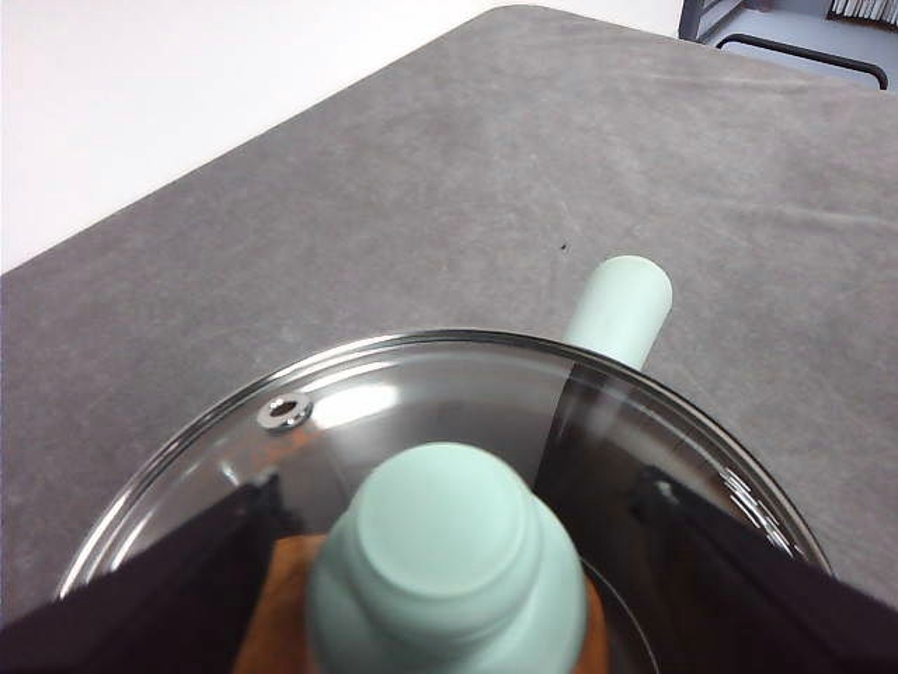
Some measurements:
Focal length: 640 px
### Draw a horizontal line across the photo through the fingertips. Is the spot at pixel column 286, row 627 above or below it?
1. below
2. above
1.

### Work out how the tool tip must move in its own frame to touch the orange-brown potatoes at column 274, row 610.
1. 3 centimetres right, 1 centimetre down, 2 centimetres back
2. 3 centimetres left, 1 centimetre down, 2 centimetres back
2.

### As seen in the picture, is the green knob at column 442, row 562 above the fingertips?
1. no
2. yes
1.

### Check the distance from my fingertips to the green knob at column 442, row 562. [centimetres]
3 centimetres.

